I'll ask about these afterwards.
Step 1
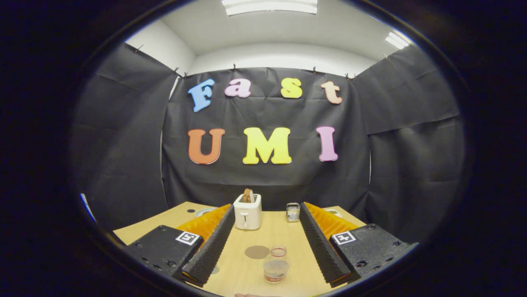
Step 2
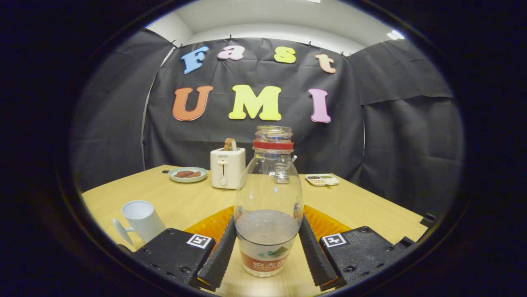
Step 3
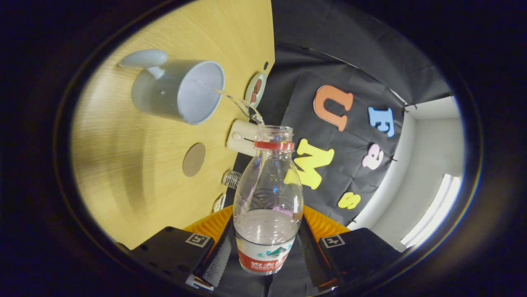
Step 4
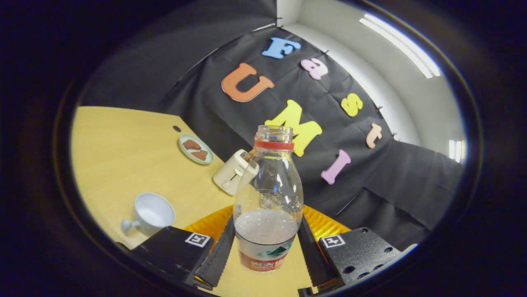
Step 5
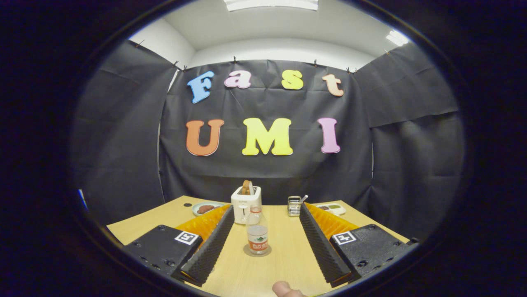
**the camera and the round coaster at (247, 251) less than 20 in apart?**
Yes

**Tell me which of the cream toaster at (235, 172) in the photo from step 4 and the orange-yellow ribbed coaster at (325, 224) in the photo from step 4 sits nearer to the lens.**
The orange-yellow ribbed coaster, I think.

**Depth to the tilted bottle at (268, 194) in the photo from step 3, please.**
4 in, roughly.

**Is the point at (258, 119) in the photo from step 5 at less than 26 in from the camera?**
No

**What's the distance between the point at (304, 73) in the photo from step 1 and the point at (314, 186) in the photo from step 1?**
Best guess: 47 in.

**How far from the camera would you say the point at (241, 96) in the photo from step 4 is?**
32 in.

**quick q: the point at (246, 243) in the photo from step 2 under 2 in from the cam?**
No

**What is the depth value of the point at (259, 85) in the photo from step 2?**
Estimated at 33 in.

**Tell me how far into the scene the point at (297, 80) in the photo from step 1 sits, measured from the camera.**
Roughly 41 in from the viewpoint.

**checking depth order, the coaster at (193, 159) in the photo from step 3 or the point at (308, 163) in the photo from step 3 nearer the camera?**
The coaster at (193, 159) in the photo from step 3 is closest.

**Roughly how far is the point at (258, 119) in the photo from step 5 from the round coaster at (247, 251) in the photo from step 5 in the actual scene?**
35 in

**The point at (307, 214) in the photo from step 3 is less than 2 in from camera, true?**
No

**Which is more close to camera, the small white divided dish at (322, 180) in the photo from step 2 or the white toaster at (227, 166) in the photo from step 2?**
It's the white toaster.

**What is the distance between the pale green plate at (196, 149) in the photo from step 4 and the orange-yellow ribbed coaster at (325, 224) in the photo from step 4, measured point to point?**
I'd say 26 in.

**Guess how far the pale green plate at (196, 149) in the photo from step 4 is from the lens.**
Close to 24 in.

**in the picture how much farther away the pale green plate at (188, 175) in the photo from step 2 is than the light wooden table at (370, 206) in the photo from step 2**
Roughly 10 in.

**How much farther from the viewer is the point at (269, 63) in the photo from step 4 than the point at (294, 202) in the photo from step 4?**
That's about 27 in.

